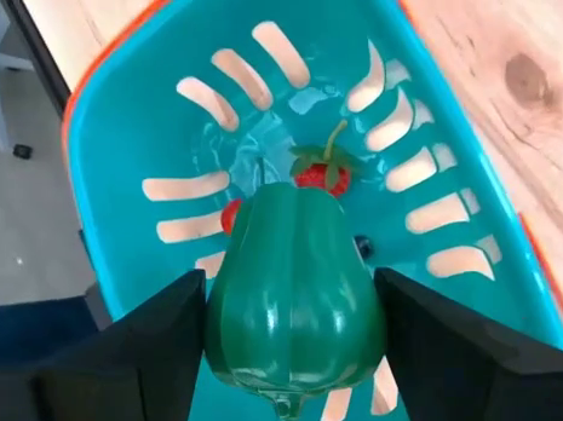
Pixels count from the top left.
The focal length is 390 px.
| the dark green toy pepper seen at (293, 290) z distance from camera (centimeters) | 8.6 |
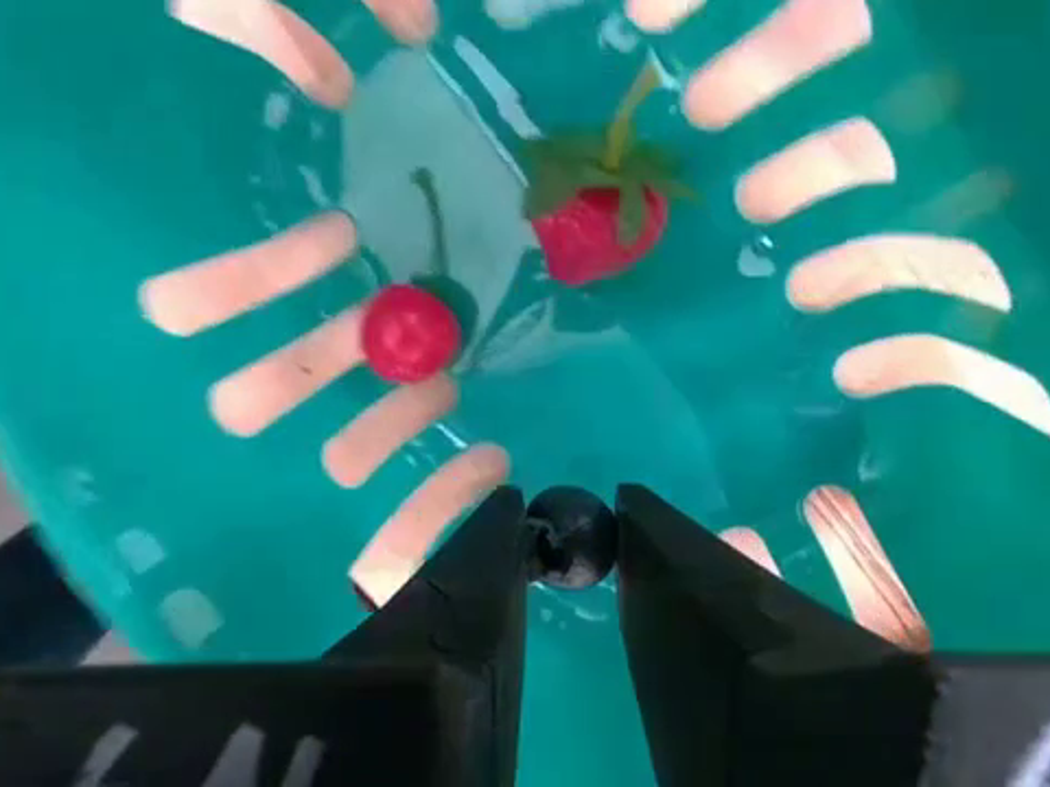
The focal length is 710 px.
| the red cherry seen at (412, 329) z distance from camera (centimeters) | 18.2 |
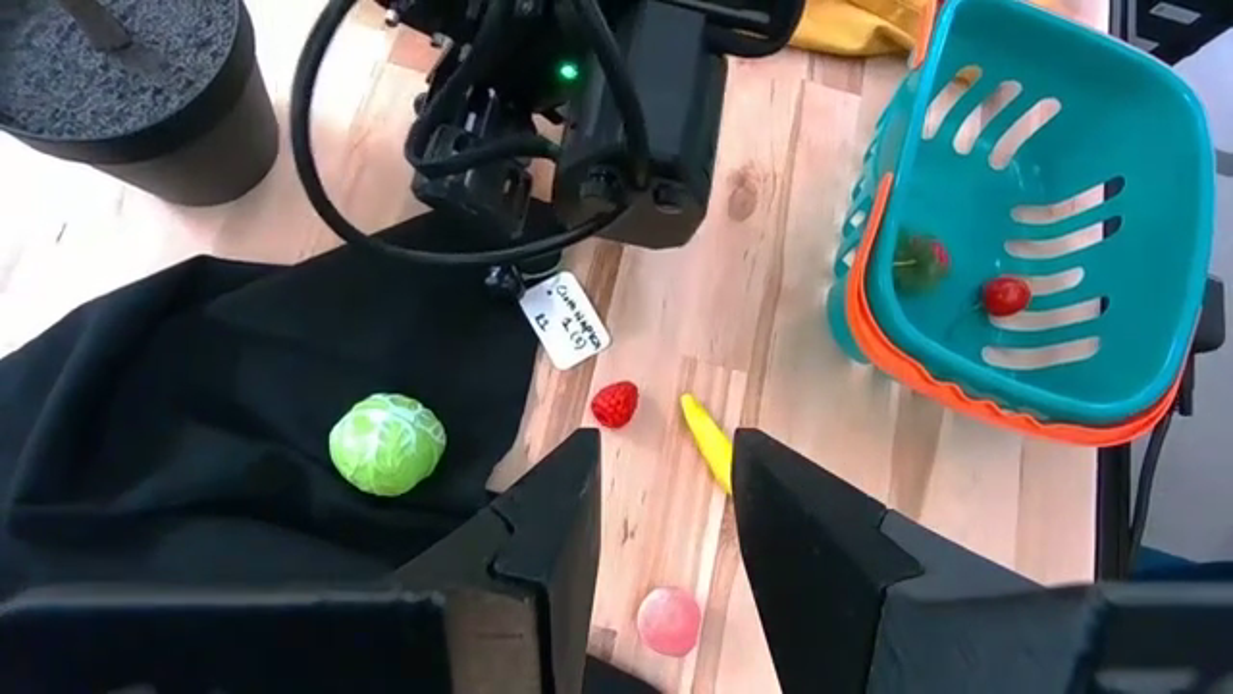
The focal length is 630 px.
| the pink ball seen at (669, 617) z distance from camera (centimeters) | 31.6 |
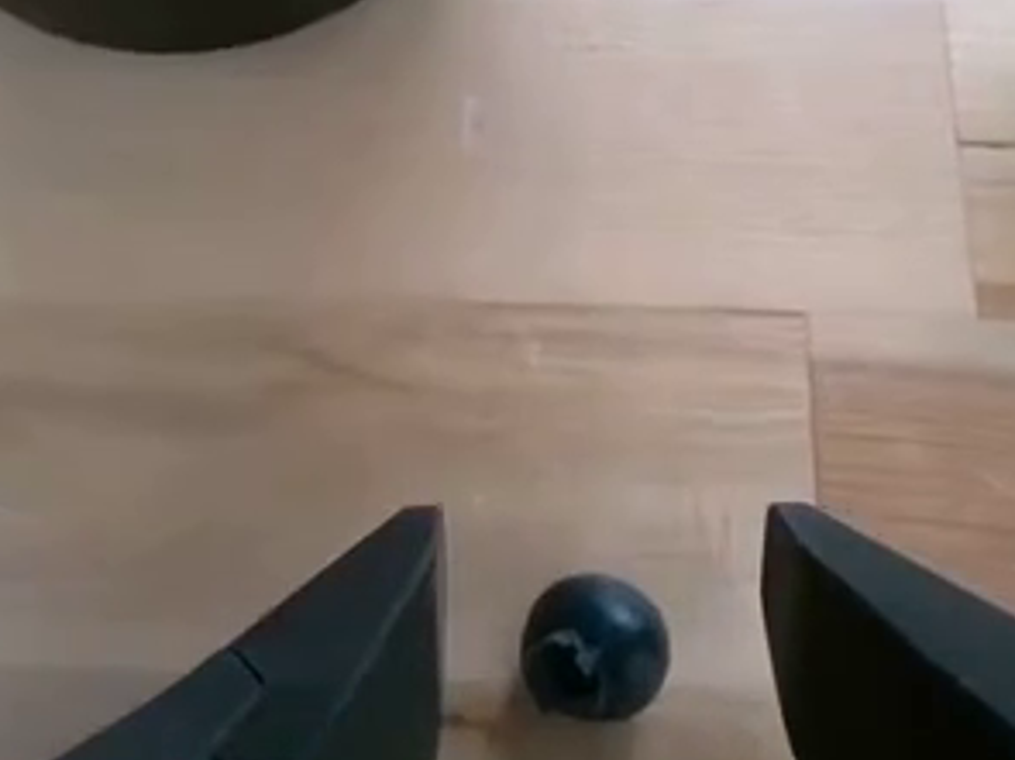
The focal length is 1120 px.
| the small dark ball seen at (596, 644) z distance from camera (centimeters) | 11.2 |
